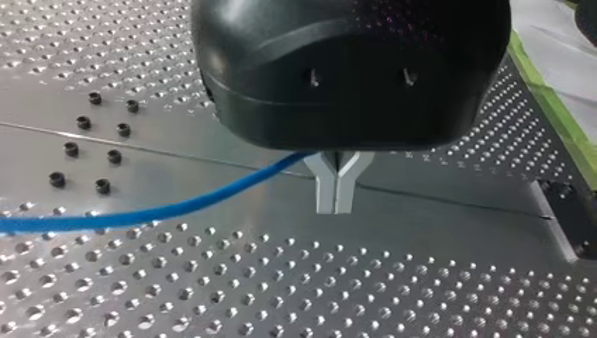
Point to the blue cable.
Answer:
(142, 214)

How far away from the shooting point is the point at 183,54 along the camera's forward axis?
44.0 centimetres

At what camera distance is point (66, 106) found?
348 mm

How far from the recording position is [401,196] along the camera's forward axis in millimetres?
394

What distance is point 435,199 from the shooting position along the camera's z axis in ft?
1.329

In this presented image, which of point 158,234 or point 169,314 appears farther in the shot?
point 158,234

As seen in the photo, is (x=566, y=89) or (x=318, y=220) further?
(x=566, y=89)

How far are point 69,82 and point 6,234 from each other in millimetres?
157

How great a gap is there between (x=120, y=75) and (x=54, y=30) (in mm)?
85

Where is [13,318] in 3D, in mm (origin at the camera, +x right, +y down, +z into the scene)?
(-161, 76, 237)

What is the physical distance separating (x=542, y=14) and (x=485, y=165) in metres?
0.610

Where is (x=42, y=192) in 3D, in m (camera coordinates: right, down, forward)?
(-0.177, 0.007, 0.292)

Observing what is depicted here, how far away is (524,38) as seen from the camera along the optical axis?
2.485ft

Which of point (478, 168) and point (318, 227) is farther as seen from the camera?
point (478, 168)

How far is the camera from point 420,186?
41.1cm

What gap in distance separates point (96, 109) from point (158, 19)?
161 millimetres

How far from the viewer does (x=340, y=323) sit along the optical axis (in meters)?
0.292

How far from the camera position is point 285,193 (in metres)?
0.355
